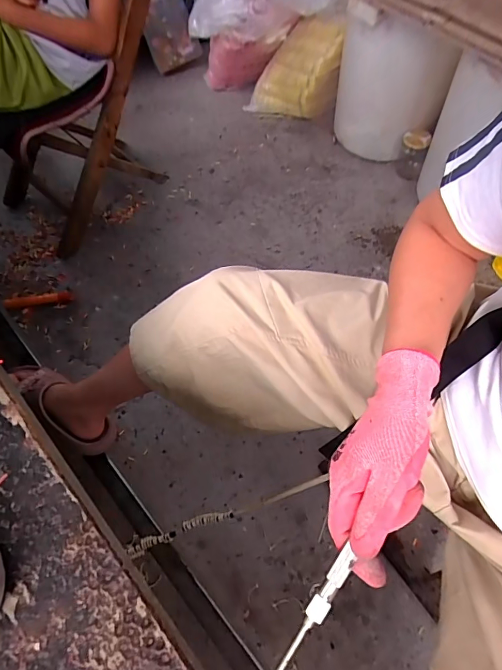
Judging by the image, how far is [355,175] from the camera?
130.5 centimetres

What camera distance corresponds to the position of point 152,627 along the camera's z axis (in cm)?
30.1

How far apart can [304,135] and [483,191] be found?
4.064 ft

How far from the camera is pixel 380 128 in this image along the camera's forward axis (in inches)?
49.03

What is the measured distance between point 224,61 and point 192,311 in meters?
1.145

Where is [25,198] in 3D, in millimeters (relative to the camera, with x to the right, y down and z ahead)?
(-681, -413, 1234)

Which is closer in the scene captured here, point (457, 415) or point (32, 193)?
point (457, 415)

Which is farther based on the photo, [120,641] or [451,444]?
[451,444]

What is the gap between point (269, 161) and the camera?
1320 millimetres

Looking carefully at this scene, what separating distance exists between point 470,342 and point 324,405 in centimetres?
17.2

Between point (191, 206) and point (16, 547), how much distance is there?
3.451ft

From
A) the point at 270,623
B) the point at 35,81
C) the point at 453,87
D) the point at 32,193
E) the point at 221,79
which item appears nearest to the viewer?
the point at 270,623

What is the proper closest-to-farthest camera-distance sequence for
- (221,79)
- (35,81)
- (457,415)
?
(457,415) < (35,81) < (221,79)

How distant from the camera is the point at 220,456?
894 millimetres

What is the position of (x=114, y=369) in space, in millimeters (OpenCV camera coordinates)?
(-223, 56, 667)

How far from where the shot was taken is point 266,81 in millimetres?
1338

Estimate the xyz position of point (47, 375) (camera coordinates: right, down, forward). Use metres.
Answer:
(-0.382, 0.076, 0.769)

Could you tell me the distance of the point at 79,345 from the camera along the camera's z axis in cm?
103.2

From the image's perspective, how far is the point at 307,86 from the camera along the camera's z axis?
4.175 ft

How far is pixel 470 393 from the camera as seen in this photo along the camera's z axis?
40.2cm

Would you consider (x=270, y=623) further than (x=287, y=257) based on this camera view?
No

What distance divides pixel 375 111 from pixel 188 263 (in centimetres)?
70.7

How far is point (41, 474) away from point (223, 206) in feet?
3.298
